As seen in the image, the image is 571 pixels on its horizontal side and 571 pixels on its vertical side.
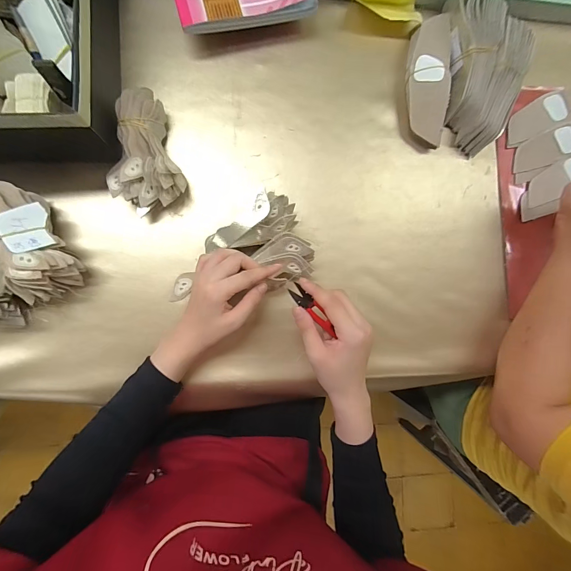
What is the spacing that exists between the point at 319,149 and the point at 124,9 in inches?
12.17

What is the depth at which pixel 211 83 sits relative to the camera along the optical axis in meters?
0.410

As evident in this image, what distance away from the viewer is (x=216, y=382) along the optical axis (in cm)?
40.7

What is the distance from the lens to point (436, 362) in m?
0.441

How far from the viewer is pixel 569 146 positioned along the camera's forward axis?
1.504ft

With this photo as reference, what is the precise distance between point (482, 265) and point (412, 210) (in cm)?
12.8

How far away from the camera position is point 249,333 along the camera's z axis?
0.418 metres

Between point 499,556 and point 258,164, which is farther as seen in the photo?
point 499,556

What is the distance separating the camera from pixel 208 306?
33.9 centimetres

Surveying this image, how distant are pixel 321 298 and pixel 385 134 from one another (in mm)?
269

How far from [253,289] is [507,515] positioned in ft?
2.632

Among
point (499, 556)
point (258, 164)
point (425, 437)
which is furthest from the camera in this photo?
point (499, 556)

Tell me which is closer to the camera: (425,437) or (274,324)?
(274,324)

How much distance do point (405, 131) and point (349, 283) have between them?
0.749 feet

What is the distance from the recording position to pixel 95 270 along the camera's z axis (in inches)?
15.47

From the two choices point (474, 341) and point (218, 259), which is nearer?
point (218, 259)

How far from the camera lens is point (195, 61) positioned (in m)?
0.408

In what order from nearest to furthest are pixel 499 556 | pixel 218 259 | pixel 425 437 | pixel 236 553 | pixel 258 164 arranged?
pixel 236 553 → pixel 218 259 → pixel 258 164 → pixel 425 437 → pixel 499 556

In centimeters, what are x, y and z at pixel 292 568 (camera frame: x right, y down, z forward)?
(0.6, 22.4, 25.4)

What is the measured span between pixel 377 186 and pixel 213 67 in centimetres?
27.1

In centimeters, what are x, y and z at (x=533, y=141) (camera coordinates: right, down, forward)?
(36.0, -20.9, 45.4)

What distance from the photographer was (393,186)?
0.438 m

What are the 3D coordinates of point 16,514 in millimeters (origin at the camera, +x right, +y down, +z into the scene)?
(-259, 220, 306)
